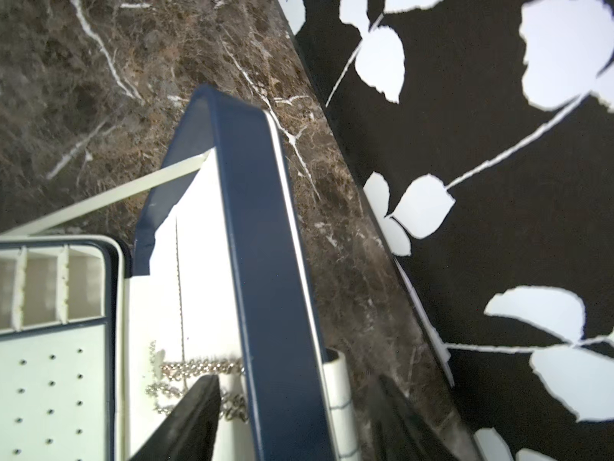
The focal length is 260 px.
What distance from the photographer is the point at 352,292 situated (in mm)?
353

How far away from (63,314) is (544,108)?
16.70 inches

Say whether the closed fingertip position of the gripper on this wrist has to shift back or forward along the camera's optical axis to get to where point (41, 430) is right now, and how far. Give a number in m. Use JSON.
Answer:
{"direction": "forward", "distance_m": 0.047}

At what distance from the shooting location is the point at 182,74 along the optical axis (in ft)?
1.15

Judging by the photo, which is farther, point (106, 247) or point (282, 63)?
point (282, 63)

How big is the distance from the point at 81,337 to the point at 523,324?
418 millimetres

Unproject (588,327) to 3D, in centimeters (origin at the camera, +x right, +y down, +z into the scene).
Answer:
(26.5, 8.5, 25.9)

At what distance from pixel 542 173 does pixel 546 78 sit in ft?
0.26

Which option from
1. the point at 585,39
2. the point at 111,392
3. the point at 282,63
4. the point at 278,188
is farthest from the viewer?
the point at 282,63

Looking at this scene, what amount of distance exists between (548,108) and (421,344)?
28.9 centimetres

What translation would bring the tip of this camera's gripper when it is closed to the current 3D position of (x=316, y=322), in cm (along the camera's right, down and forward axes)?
(0.8, -2.3, -0.4)

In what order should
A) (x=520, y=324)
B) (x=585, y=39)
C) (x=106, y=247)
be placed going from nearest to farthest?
(x=106, y=247), (x=585, y=39), (x=520, y=324)

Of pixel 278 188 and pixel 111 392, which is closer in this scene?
pixel 278 188

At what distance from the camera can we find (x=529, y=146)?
0.27 meters

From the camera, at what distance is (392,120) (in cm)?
37.8

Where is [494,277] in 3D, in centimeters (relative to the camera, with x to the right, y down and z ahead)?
(21.7, 5.2, 31.4)

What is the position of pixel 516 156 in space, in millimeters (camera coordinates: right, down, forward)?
(210, -70, 277)

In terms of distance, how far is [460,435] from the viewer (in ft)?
1.17

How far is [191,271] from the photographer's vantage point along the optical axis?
0.14 m

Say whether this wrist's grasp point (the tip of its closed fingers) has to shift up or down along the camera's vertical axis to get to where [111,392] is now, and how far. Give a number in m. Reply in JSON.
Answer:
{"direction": "down", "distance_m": 0.049}

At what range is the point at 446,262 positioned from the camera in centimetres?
35.6

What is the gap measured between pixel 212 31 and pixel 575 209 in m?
0.50

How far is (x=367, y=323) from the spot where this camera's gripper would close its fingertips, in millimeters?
275

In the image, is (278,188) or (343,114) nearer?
(278,188)

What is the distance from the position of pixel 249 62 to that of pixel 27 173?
1.054 ft

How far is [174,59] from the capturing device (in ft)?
1.16

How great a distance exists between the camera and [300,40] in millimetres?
498
